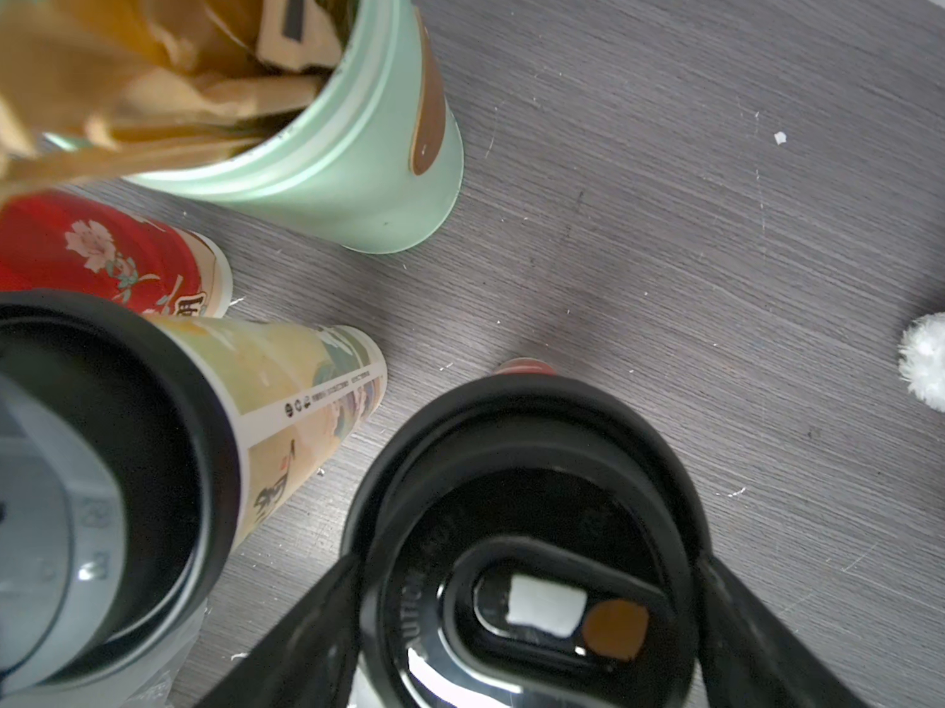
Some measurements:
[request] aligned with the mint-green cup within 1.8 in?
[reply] Nope
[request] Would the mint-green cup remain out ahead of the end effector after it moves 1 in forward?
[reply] Yep
